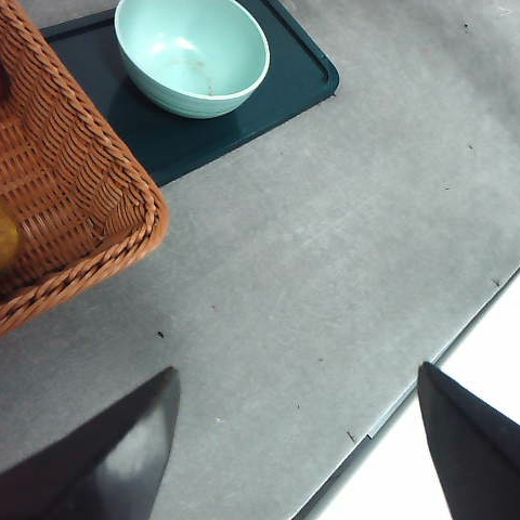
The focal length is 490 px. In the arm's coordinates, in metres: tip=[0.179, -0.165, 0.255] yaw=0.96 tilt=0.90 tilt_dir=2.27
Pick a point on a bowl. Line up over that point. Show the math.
Bowl: at (195, 54)
Spot straight below the gripper: (193, 473)
Error right in the image ≈ -0.036 m
Error up in the image ≈ 0.347 m
Image right, in the arm's axes = (cos(yaw), sin(yaw)) = (cos(0.96), sin(0.96)) = (0.574, 0.819)
Image up, in the arm's axes = (-sin(yaw), cos(yaw)) = (-0.819, 0.574)
Move = error right × image right + error up × image up = -0.036 × (0.574, 0.819) + 0.347 × (-0.819, 0.574) = (-0.305, 0.170) m
Goal = tip + move = (0.179, -0.165) + (-0.305, 0.170) = (-0.126, 0.005) m
Length of the move = √((-0.305)² + 0.170²) = 0.349 m
Lined up to begin with (within 0.02 m)? 0.349 ≥ 0.02, so no
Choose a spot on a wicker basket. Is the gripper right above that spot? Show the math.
Wicker basket: at (89, 210)
Spot straight below the gripper: (193, 473)
Error right in the image ≈ -0.092 m
Error up in the image ≈ 0.165 m
Image right, in the arm's axes = (cos(yaw), sin(yaw)) = (cos(0.96), sin(0.96)) = (0.574, 0.819)
Image up, in the arm's axes = (-sin(yaw), cos(yaw)) = (-0.819, 0.574)
Move = error right × image right + error up × image up = -0.092 × (0.574, 0.819) + 0.165 × (-0.819, 0.574) = (-0.188, 0.019) m
Goal = tip + move = (0.179, -0.165) + (-0.188, 0.019) = (-0.009, -0.146) m
Length of the move = √((-0.188)² + 0.019²) = 0.189 m
Lined up (within 0.02 m)? 0.189 ≥ 0.02, so no
